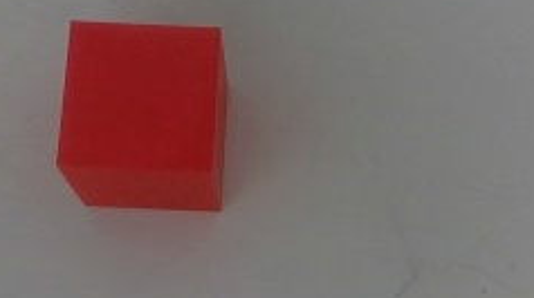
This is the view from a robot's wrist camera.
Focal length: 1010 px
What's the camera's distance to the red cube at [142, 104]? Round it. 32 cm
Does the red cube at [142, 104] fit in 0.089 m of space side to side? yes
